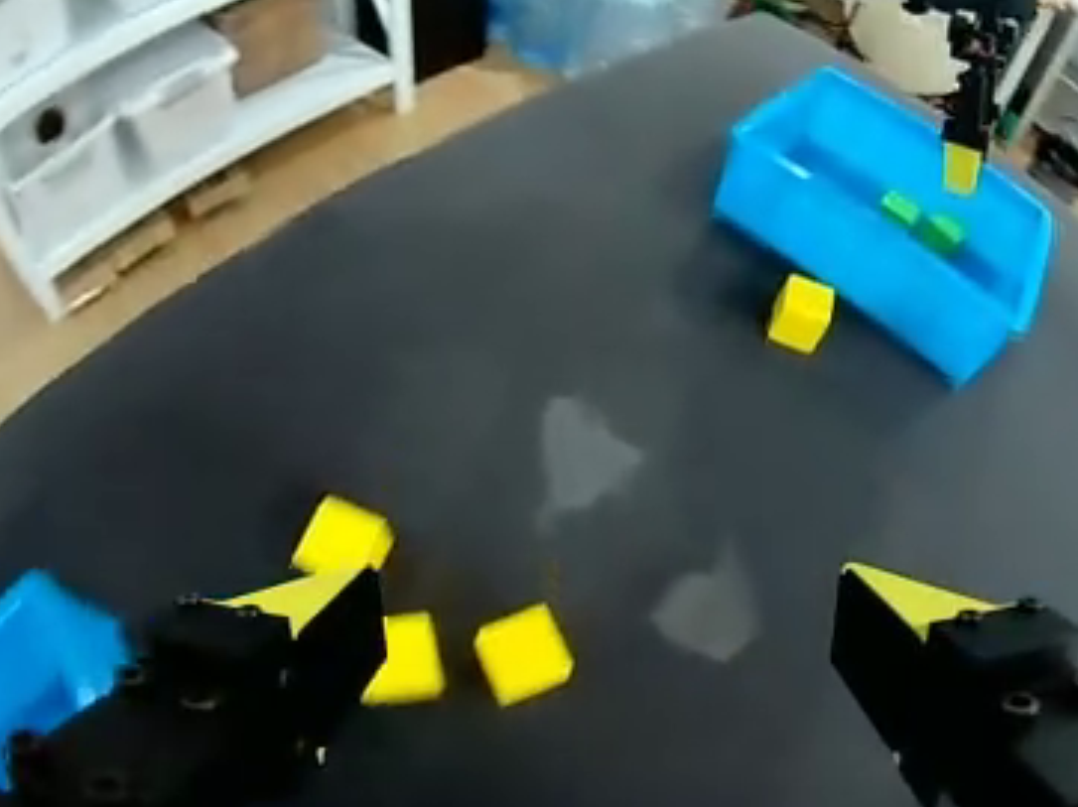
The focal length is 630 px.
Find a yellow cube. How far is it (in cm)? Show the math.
Pixel: (805, 302)
Edges: (788, 347), (814, 281)
Span in the image = √((814 − 788)² + (347 − 281)²) = 71 px
Real span ≈ 4.4 cm
Depth = focal length × real span ÷ span in the image = 630 × 4.4 ÷ 71 = 39.0 cm
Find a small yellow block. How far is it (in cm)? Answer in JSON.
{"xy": [522, 650], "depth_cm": 22.8}
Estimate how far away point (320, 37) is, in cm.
139.9
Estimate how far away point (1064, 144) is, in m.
1.649
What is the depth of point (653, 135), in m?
0.491
